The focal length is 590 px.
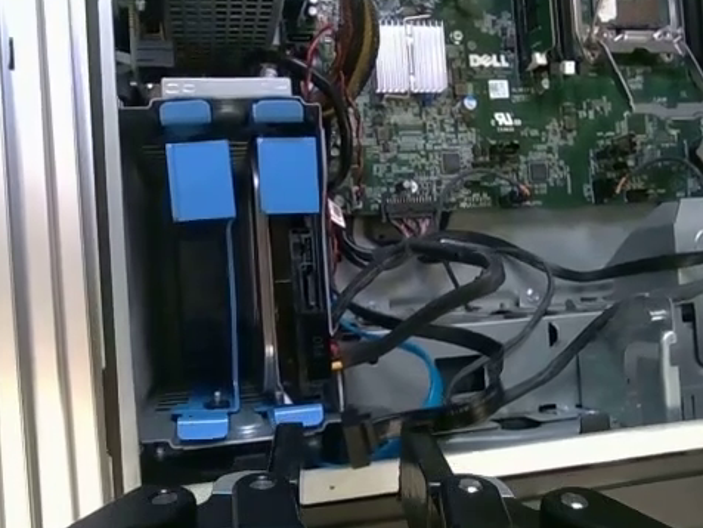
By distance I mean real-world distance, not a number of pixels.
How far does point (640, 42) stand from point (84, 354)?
0.398m

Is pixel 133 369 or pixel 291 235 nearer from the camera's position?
pixel 133 369

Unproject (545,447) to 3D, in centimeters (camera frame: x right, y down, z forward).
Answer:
(6.6, 6.2, 20.4)

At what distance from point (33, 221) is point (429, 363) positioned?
24.4 centimetres

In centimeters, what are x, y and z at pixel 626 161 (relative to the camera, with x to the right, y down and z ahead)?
(17.8, -6.6, 39.2)

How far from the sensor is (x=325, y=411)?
19.7 centimetres

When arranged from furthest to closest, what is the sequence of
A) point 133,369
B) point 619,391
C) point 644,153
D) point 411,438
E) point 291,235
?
point 644,153, point 619,391, point 291,235, point 133,369, point 411,438

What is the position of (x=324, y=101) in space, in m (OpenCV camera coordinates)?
(-0.013, -0.077, 0.279)

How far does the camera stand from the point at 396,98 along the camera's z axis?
355 mm

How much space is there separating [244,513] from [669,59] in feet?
1.393

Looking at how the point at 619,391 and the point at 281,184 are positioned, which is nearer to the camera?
the point at 281,184

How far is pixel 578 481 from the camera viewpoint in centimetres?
20.6

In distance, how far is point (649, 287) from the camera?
319 mm

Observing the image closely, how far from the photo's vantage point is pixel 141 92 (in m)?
0.206

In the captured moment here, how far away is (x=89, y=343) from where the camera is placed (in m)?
0.325

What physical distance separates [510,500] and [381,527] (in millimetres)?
84

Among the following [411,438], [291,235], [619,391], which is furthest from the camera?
[619,391]

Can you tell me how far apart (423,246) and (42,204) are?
8.74 inches

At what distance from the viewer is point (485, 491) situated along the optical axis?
0.360 ft

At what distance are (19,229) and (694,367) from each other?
14.49 inches

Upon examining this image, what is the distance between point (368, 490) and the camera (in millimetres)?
187

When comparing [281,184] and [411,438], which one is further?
[281,184]

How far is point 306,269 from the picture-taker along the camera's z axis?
203 mm
